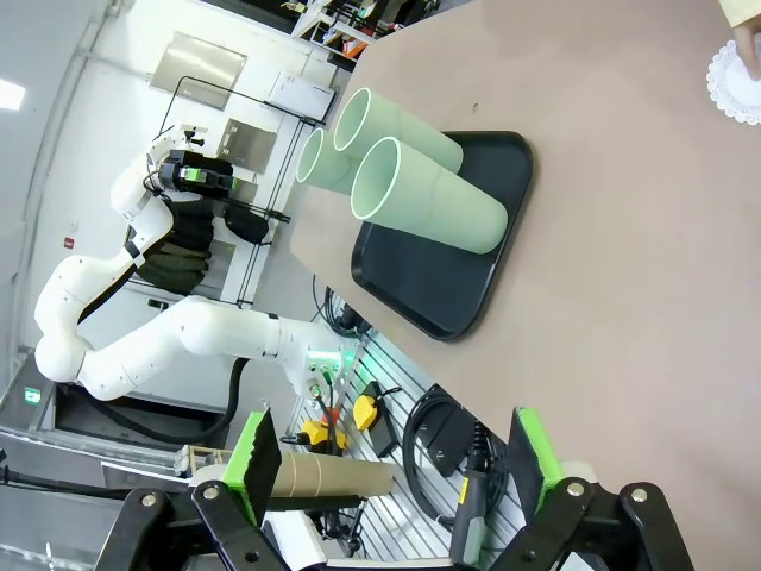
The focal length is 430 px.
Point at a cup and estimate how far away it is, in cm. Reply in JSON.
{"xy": [402, 190], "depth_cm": 38.0}
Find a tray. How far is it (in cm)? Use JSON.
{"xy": [436, 284], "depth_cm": 54.7}
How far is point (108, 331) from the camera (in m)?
3.694
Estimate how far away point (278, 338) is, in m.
0.935
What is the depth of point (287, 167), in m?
4.158
